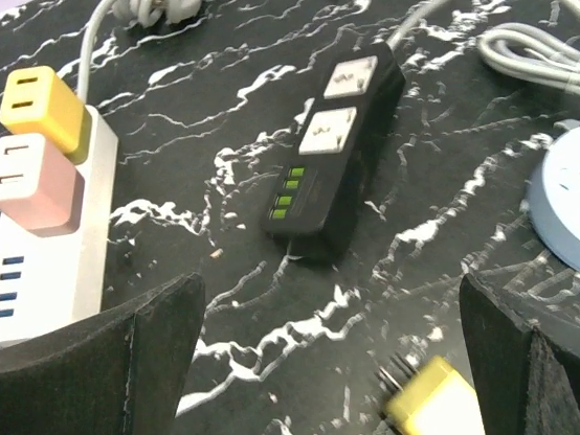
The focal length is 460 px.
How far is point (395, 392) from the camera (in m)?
0.26
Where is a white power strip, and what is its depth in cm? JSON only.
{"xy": [43, 289], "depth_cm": 24.8}
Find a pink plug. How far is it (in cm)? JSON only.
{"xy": [34, 188], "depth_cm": 22.5}
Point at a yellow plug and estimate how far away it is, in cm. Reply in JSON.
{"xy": [43, 110], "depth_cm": 24.6}
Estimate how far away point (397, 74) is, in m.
0.33
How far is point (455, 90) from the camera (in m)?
0.36
